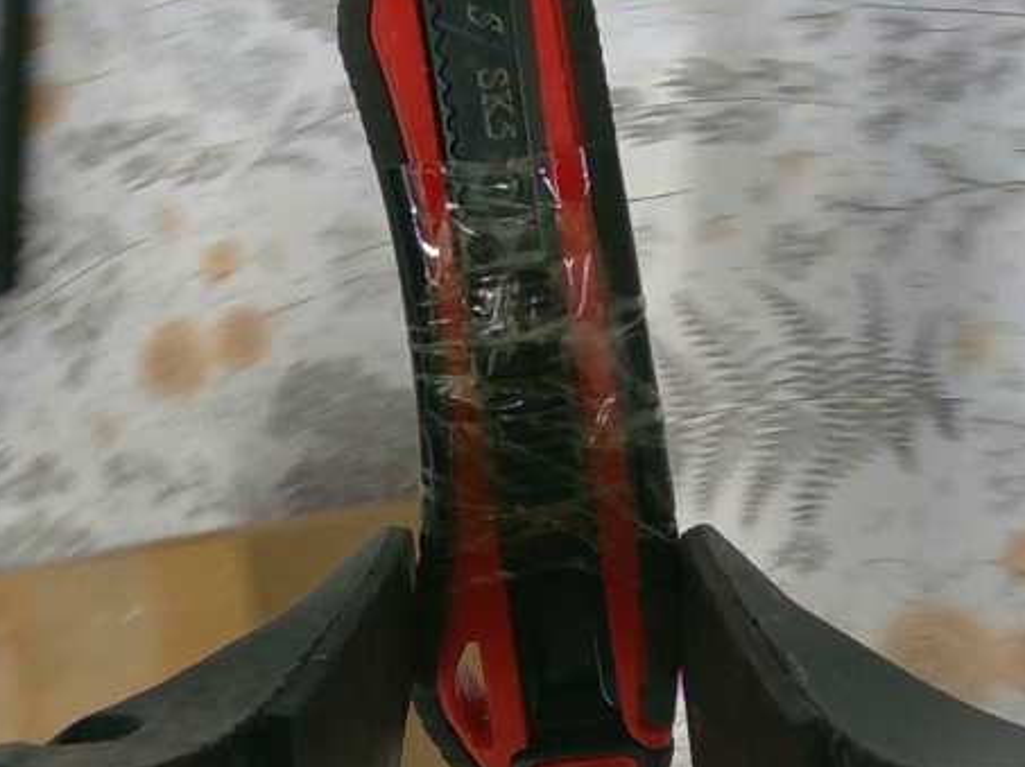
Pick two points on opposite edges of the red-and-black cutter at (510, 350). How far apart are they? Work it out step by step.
Real span ≈ 3.1 cm
Edge pixels: (415, 361), (647, 335)
Apparent span = √((647 − 415)² + (361 − 335)²) = 233 px
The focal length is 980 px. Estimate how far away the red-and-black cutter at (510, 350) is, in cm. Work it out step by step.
Depth = focal length × real span ÷ apparent span = 980 × 3.1 ÷ 233 = 13.0 cm
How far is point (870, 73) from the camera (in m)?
0.38
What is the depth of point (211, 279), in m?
0.47
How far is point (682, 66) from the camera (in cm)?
39.9
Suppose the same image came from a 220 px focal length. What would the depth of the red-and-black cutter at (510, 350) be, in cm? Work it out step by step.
Depth = focal length × real span ÷ apparent span = 220 × 3.1 ÷ 233 = 2.9 cm
